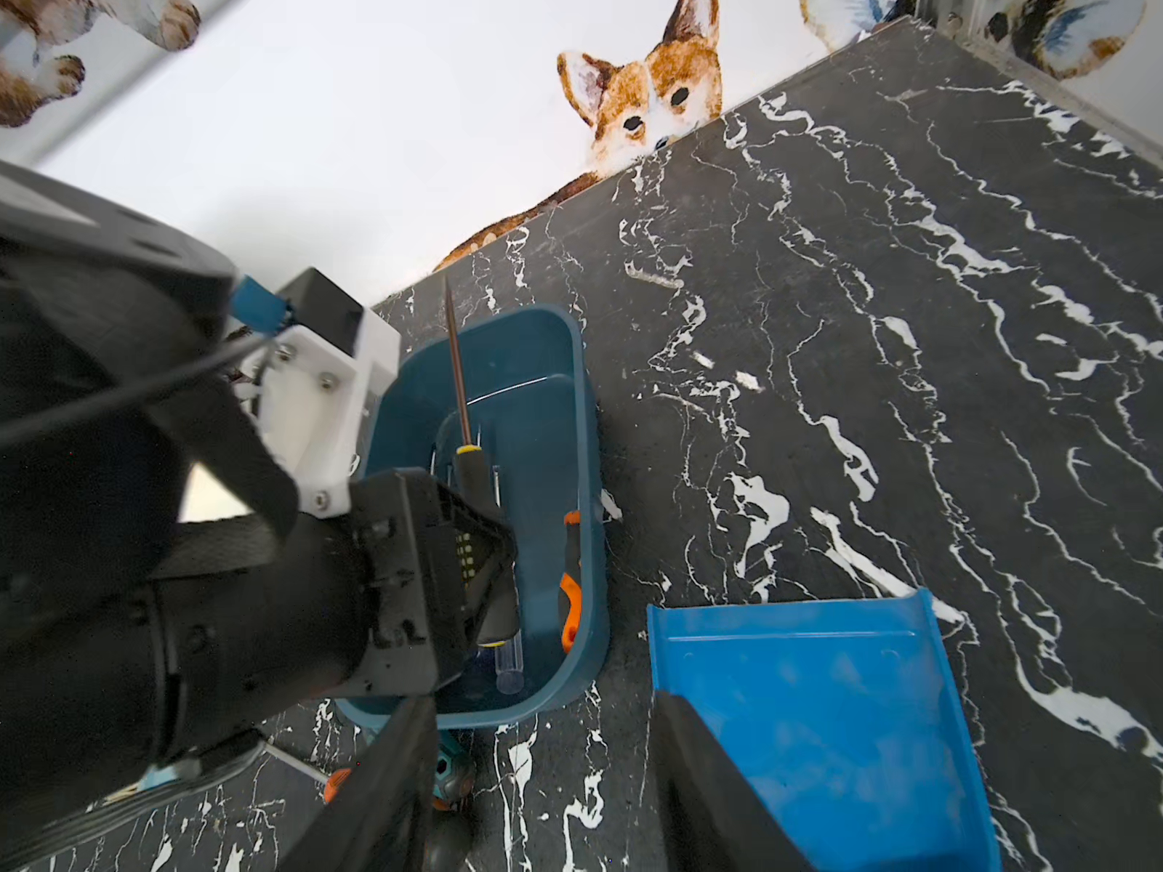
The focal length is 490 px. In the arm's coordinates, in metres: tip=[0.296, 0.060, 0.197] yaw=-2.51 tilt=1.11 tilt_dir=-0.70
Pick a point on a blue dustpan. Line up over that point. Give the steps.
Blue dustpan: pixel (819, 717)
Where the gripper would land: (711, 766)
Offset right in the picture ≈ 0.051 m
Offset up in the picture ≈ 0.017 m
Picture right, in the arm's axes = (cos(yaw), sin(yaw)) = (cos(-2.51), sin(-2.51)) = (-0.807, -0.590)
Picture up, in the arm's axes = (-sin(yaw), cos(yaw)) = (0.590, -0.807)
Move = offset right × picture right + offset up × picture up = 0.051 × (-0.807, -0.590) + 0.017 × (0.590, -0.807) = (-0.031, -0.044) m
New position = tip + move = (0.296, 0.060) + (-0.031, -0.044) = (0.265, 0.016) m
Length of the move = √((-0.031)² + (-0.044)²) = 0.054 m
Lined up to begin with (within 0.02 m)? 0.054 ≥ 0.02, so no
